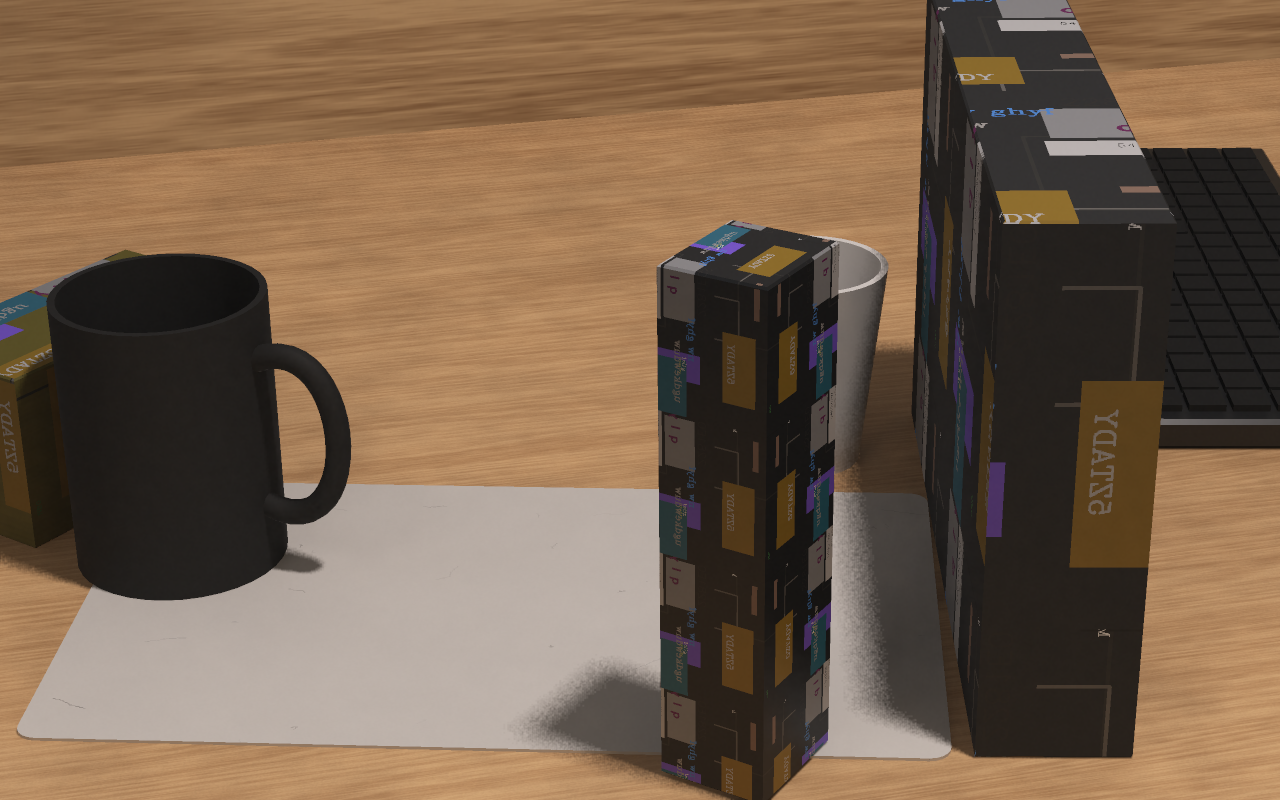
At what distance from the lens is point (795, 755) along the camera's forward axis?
0.841 metres

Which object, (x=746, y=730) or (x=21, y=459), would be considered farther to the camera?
(x=21, y=459)

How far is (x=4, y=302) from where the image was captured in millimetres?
1041

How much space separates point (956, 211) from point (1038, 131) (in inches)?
2.67

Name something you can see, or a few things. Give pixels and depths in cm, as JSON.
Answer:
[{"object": "box", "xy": [746, 504], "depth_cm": 78.4}]

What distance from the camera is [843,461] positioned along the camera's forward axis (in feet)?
3.456

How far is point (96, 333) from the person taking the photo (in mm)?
915

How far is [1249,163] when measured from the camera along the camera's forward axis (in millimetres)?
1353

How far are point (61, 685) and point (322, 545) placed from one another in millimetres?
134

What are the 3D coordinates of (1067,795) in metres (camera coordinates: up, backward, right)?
(-0.133, -0.833, 0.143)

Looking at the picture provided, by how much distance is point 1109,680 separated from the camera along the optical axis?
0.840m

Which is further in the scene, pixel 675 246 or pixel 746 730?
pixel 675 246

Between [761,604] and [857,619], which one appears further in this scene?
[857,619]

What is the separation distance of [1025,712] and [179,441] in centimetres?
32.9

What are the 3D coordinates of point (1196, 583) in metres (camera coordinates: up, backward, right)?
(-0.071, -0.964, 0.216)

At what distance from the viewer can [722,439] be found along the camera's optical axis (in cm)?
78.0

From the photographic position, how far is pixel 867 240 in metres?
1.302

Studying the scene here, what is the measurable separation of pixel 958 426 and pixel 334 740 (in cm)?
25.1
